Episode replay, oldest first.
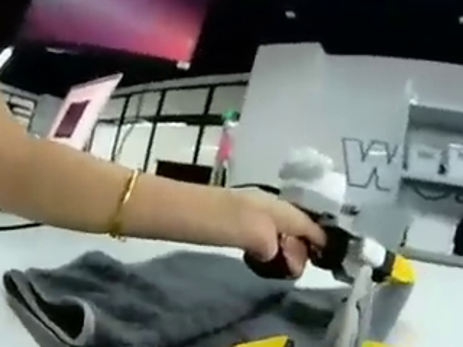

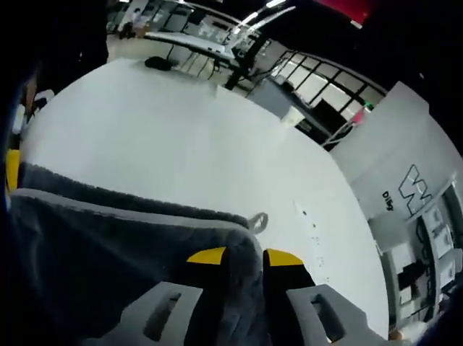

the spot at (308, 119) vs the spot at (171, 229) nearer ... spot at (171, 229)
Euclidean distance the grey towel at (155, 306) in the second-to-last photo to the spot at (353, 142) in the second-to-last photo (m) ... 2.85
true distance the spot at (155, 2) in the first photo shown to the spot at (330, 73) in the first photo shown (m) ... 2.68
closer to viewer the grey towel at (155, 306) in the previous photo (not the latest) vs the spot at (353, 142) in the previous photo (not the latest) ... grey towel at (155, 306) in the previous photo (not the latest)
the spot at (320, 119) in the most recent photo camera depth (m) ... 2.25
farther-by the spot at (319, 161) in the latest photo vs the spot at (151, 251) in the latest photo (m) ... 0.46
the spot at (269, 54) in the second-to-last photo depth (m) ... 3.22
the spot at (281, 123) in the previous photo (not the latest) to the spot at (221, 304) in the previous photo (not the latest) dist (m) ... 2.86
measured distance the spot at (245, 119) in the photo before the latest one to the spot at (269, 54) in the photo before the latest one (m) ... 0.80
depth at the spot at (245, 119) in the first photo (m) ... 3.18
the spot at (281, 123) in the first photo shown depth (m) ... 3.02
